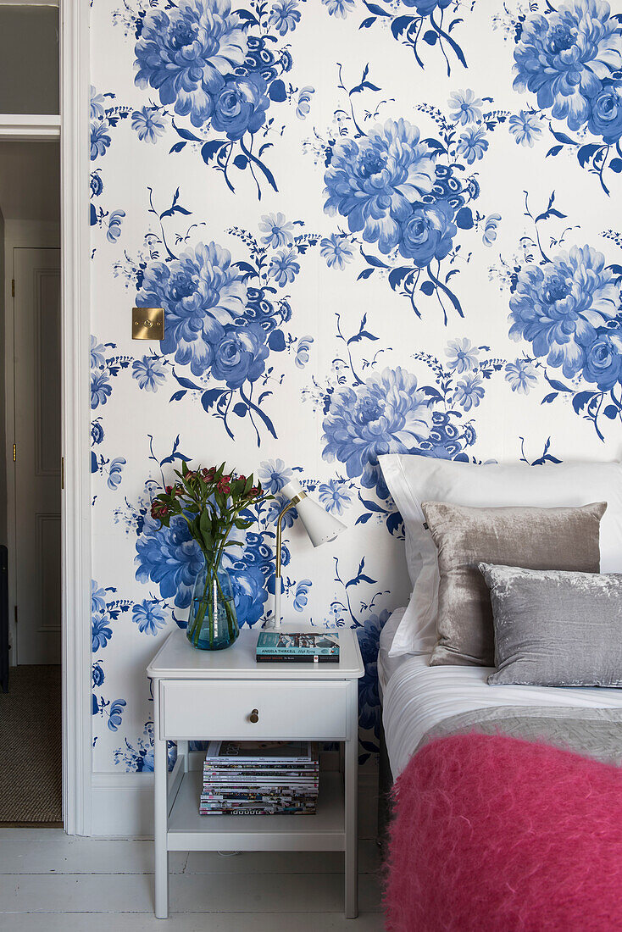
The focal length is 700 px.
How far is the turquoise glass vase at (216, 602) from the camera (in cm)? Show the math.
Endpoints: (219, 566), (209, 650)
Physical span ≈ 23.2 cm
Span in pixels = sqrt((219 - 209)^2 + (650 - 566)^2) = 85 px
Depth = focal length * physical span / span in pixels = 700 * 23.2 / 85 = 191.1 cm
